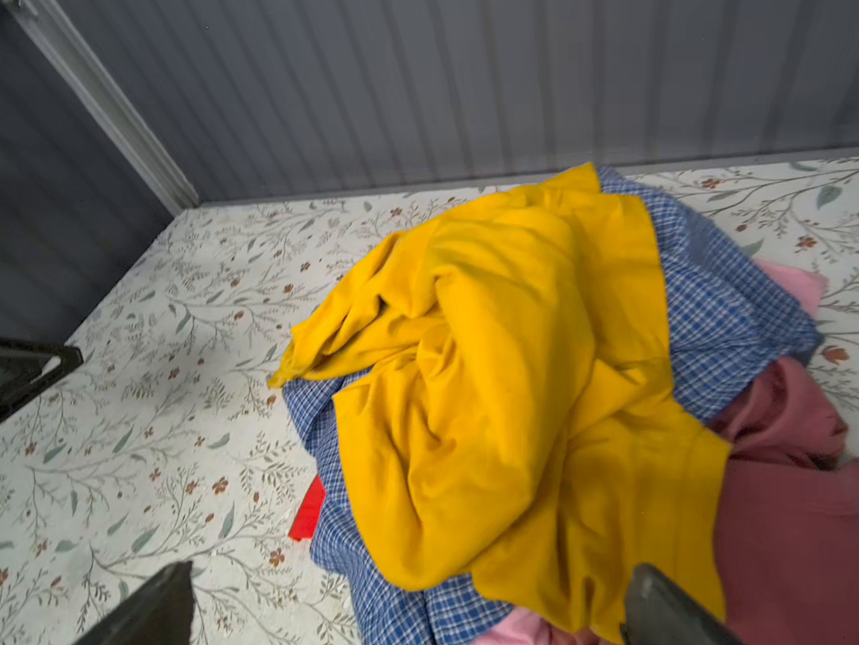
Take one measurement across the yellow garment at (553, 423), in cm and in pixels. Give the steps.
Actual size ≈ 18.7 cm
Edges: (348, 494), (672, 382)
Size in pixels = √((672 - 348)² + (494 - 382)²) = 343 px
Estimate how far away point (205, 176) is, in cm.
84.2
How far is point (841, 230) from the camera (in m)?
0.376
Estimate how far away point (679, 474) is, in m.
0.206
